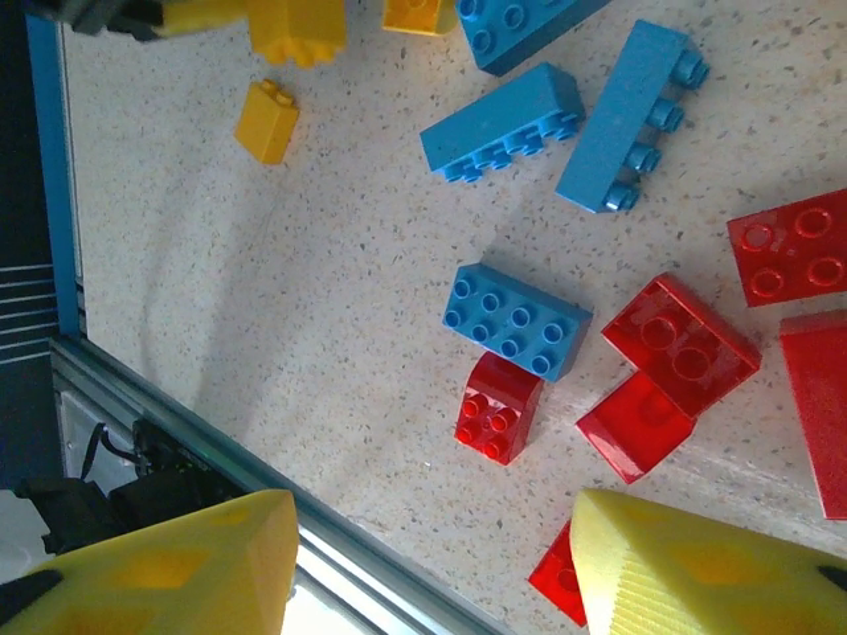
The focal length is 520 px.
Which way would a fan aimed from the yellow brick at pixel (x=269, y=115) at the red lego at pixel (x=789, y=248) push the air, left or right as seen by the camera?
A. right B. left
A.
After releasing the blue brick at pixel (x=659, y=65), which way in the camera image should the wrist move to get to the red lego at pixel (x=789, y=248), right or left?
A. right B. left
A.
Suppose you tipped the photo onto its side so its top edge faced right. Which of the yellow brick at pixel (x=269, y=115) or the red lego at pixel (x=789, y=248) would sit nearer the right edge?
A. the red lego B. the yellow brick
B.
Counting objects from the left edge of the photo, would the blue brick at pixel (x=659, y=65) be counted before the yellow brick at pixel (x=269, y=115)?
A. yes B. no
B.
